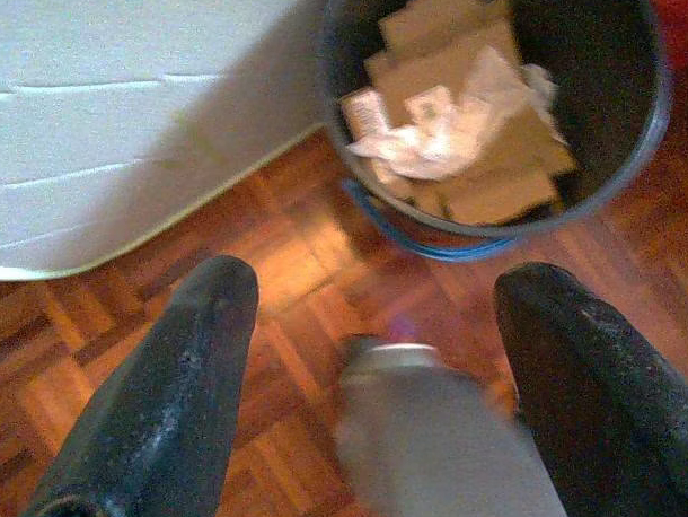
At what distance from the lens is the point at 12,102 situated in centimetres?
28.0

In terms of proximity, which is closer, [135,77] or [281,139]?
[135,77]

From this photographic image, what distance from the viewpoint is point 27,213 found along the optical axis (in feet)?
1.33

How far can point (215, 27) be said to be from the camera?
328mm

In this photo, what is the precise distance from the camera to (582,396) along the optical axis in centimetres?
6.9

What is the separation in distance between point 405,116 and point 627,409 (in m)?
0.44

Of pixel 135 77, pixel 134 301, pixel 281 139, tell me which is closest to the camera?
pixel 135 77

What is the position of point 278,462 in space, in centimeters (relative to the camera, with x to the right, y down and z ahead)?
(-9.7, 30.0, 67.5)

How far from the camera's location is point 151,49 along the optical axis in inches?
12.14

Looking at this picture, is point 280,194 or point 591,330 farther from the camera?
point 280,194

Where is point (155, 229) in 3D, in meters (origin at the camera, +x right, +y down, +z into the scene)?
(-0.258, -0.039, 0.627)

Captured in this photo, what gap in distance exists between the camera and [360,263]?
0.67m

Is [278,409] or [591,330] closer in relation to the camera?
[591,330]

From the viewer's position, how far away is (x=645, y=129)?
15.80 inches

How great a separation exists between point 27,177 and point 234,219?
0.34 m

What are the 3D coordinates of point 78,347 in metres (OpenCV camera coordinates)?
(-0.414, 0.138, 0.712)

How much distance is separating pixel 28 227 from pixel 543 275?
1.575ft

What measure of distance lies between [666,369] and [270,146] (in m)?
0.58

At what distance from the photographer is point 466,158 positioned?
477mm

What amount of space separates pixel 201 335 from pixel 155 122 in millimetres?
372

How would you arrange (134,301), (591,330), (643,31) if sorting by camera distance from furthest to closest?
(134,301), (643,31), (591,330)

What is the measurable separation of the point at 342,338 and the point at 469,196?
0.30 metres

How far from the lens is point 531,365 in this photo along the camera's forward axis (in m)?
0.09
